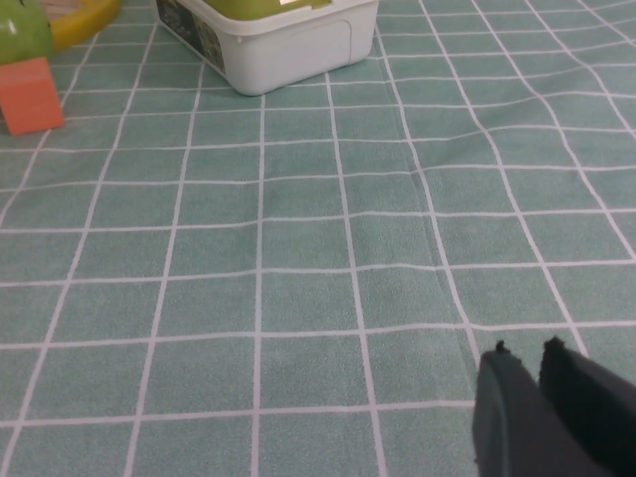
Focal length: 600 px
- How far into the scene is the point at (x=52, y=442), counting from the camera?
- Around 23.5cm.
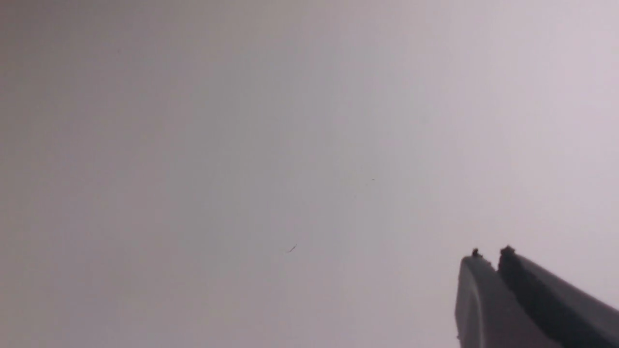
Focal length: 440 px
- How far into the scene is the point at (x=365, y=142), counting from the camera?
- Around 48.4cm.
